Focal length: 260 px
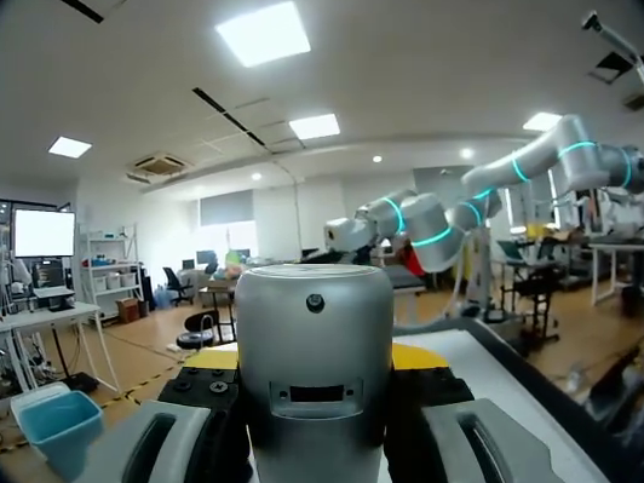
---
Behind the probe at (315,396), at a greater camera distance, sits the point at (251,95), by 2.2 m.
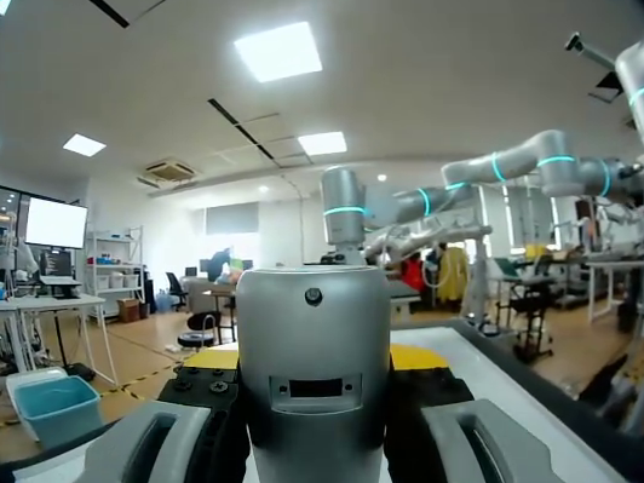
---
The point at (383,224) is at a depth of 0.7 m.
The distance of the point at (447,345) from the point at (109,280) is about 4.8 m.
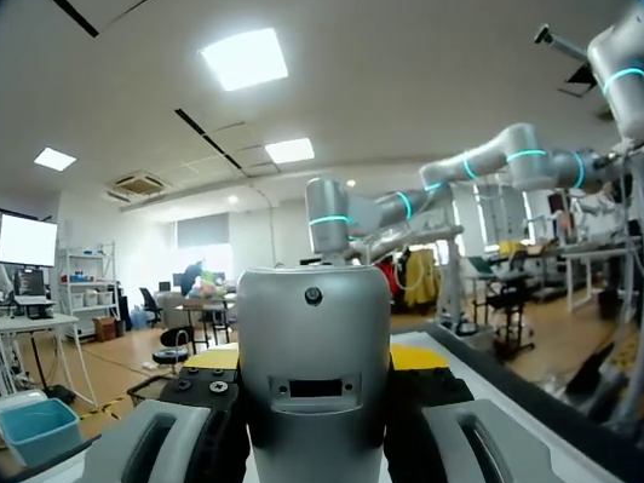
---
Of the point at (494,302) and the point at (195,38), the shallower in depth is the point at (195,38).
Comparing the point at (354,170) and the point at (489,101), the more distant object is the point at (354,170).
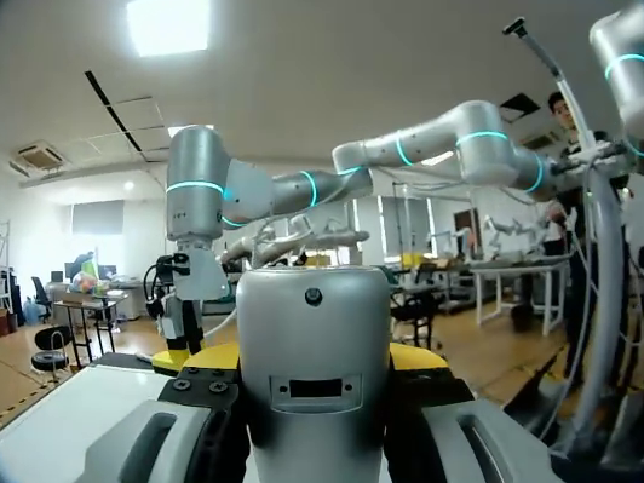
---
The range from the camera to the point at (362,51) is 1.7 m.
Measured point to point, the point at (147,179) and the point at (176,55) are 2.8 m apart.
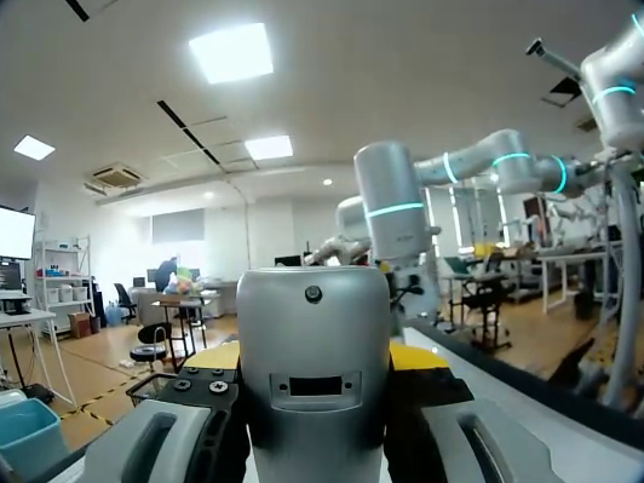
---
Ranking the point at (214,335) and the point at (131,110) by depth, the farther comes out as the point at (214,335).
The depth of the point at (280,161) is 3.9 m.
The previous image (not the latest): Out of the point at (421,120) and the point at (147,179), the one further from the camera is the point at (147,179).
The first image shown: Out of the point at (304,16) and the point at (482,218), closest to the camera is the point at (482,218).
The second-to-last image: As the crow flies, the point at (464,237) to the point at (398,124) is 3.2 m.
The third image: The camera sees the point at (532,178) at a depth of 0.5 m.
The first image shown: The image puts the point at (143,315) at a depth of 3.6 m.
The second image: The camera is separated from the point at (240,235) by 5.4 m.
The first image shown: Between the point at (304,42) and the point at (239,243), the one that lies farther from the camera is the point at (239,243).
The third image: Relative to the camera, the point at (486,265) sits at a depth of 2.1 m.
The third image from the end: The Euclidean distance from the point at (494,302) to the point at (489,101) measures 2.3 m.
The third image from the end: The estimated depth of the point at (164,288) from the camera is 5.0 m.
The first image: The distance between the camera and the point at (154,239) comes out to 4.7 m.
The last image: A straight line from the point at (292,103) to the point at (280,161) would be 1.5 m long.
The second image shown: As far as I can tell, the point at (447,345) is 0.6 m from the camera.
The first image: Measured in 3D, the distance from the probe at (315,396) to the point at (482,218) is 0.7 m.
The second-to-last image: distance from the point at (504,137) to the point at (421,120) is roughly 2.9 m
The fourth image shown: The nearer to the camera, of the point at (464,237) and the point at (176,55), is the point at (176,55).
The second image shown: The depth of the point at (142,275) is 4.0 m.
